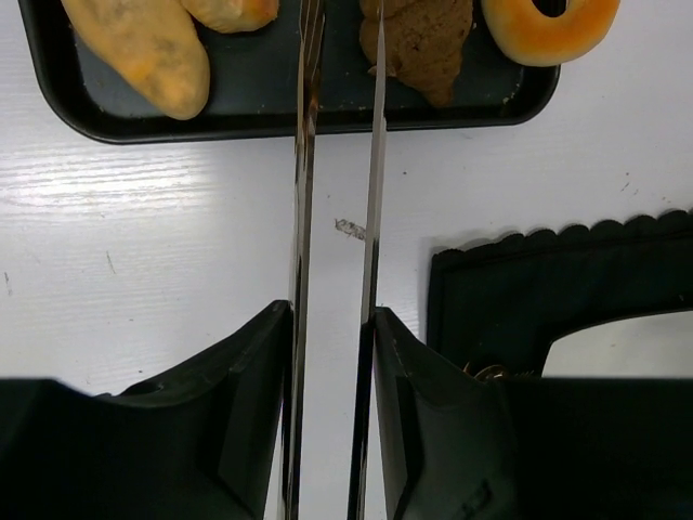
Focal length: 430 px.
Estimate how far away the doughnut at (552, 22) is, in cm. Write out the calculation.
Physical size ≈ 7.2 cm
Edge pixels: (491, 33), (606, 33)
Size in the image = 606 - 491 = 115 px
Depth = focal length × physical size / size in the image = 430 × 7.2 / 115 = 26.9 cm
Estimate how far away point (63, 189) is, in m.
0.272
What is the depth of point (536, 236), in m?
0.369
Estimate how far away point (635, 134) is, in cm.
37.0
